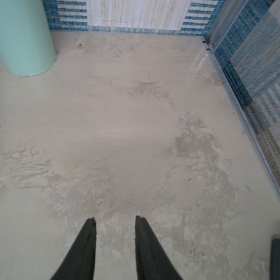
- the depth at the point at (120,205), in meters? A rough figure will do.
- 0.23 meters
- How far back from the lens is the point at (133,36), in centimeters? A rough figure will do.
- 42 centimeters
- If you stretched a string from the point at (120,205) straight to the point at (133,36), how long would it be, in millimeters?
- 393 millimeters
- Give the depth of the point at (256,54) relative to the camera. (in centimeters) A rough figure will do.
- 38 centimeters
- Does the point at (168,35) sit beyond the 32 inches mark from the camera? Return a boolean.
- False
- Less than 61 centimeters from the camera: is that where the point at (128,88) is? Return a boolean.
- True
